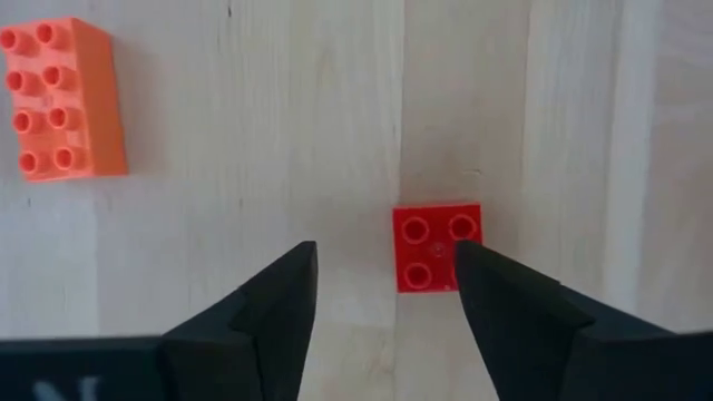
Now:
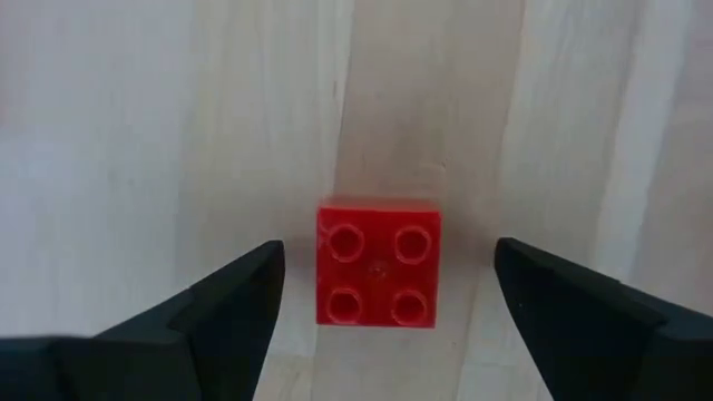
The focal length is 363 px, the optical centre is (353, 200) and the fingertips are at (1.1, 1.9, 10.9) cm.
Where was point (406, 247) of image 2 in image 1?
[457, 230]
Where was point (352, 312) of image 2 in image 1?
[424, 280]
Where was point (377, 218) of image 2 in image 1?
[435, 212]
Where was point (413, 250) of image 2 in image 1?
[463, 231]
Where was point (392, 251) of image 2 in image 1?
[448, 233]
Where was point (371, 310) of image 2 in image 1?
[437, 278]
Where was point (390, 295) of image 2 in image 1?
[450, 266]
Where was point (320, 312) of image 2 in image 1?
[399, 282]
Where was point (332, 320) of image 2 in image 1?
[410, 287]
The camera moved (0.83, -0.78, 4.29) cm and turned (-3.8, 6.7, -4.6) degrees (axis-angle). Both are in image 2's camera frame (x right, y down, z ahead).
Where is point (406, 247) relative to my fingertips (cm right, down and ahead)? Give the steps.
Match in image 1: (457, 230)
Lens distortion: small
Without the rotation = (457, 230) rotated by (3.8, -6.7, 4.6) degrees = (410, 212)
Parallax in y = 212 − 247 = -35 px
Pixels from centre = 212 − 200 = 12 px
Depth = (focal length × move down − pixels from centre × move ahead) / parallax = (363 × (-0.78) − 12 × 4.29) / (-35) = (-283.14 − 51.48) / (-35) = -334.62 / (-35) = 9.6 cm
Right of the camera = (x − centre x) × depth / focal length = (406 − 353) × 9.6 / 363 = 1.4 cm
Down from the camera = (y − centre y) × depth / focal length = (247 − 200) × 9.6 / 363 = 1.2 cm
Offset = (right, down, depth) − fingertips = (1.4, 1.2, 9.6) − (1.1, 1.9, 10.9) = (0.3, -0.7, -1.3) cm
Is that point where the fingertips would close? maybe
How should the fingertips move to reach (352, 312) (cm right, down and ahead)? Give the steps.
Match in image 1: (424, 280)
Lens distortion: small
Without the rotation = (424, 280) rotated by (3.8, -6.7, 4.6) degrees = (375, 258)
Parallax in y = 258 − 312 = -54 px
Pixels from centre = 258 − 200 = 58 px
Depth = (focal length × move down − pixels from centre × move ahead) / parallax = (363 × (-0.78) − 58 × 4.29) / (-54) = (-283.14 − 248.82) / (-54) = -531.96 / (-54) = 9.9 cm
Right of the camera = (x − centre x) × depth / focal length = (352 − 353) × 9.9 / 363 = 0.0 cm
Down from the camera = (y − centre y) × depth / focal length = (312 − 200) × 9.9 / 363 = 3.1 cm
Offset = (right, down, depth) − fingertips = (0.0, 3.1, 9.9) − (1.1, 1.9, 10.9) = (-1.1, 1.2, -1.0) cm
Is that point where the fingertips would close? yes
